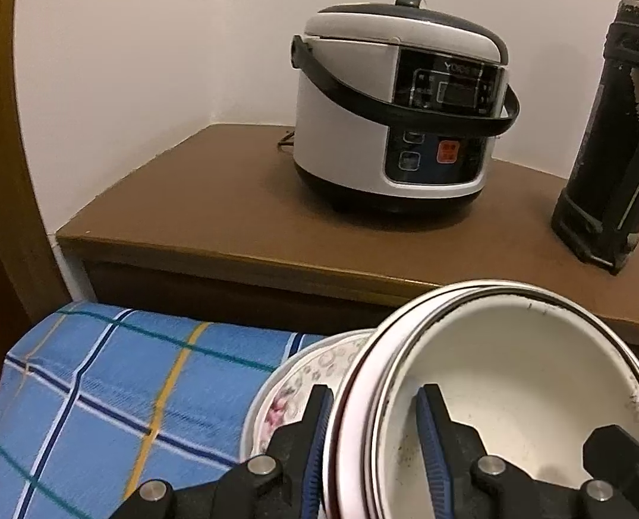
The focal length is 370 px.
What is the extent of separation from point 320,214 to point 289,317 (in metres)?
0.11

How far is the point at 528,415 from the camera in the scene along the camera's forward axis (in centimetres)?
11.1

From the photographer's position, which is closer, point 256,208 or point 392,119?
point 392,119

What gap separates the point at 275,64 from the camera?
1.867 ft

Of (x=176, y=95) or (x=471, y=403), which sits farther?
(x=176, y=95)

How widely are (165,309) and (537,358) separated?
331mm

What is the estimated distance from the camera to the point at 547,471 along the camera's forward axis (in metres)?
0.10

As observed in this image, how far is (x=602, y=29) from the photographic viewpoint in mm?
388

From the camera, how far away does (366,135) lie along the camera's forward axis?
288 mm

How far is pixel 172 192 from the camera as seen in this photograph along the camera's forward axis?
1.285ft

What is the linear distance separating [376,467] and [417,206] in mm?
281

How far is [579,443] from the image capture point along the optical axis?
98 mm

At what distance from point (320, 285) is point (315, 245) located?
38 mm

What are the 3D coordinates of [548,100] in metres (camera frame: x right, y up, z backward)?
(0.376, 0.290, -0.493)

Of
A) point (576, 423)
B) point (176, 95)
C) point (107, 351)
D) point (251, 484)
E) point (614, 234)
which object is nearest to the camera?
point (251, 484)

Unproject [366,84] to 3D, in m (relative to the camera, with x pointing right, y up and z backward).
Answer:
(0.032, 0.139, -0.263)

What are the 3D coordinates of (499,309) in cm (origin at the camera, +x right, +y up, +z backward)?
(5.5, -1.5, -10.1)

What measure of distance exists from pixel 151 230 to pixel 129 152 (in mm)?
183

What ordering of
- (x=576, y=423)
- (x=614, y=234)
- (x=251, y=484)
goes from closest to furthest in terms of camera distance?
(x=251, y=484) → (x=576, y=423) → (x=614, y=234)

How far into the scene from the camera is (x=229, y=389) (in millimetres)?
236

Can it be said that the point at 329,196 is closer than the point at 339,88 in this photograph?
No

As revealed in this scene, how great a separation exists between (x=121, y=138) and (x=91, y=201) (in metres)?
0.09

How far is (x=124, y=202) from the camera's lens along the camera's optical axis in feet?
1.23
